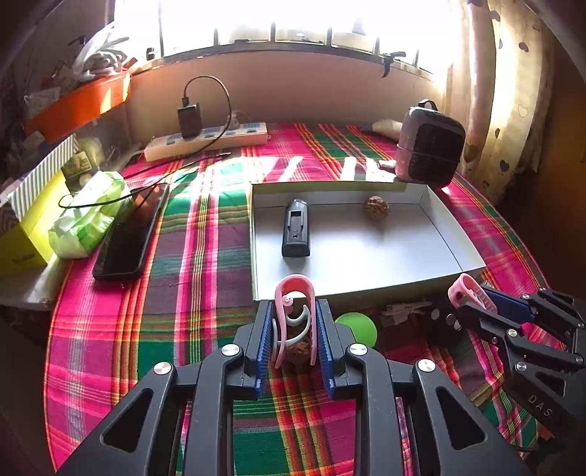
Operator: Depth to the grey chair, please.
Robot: grey chair not visible
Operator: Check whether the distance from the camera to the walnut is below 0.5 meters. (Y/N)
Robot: Y
